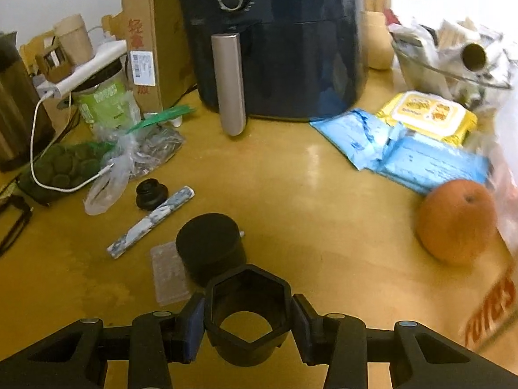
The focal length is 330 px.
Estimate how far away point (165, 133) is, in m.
0.474
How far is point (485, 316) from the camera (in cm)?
16.2
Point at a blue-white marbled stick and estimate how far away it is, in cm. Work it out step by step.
Position in the image: (185, 193)
Edge pixels: (110, 254), (191, 189)
Apparent size = √((191 - 110)² + (254 - 189)²) = 104 px
Physical size ≈ 11.9 cm
Distance from the camera = focal length × physical size / apparent size = 330 × 11.9 / 104 = 37.8 cm
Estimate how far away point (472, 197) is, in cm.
23.9
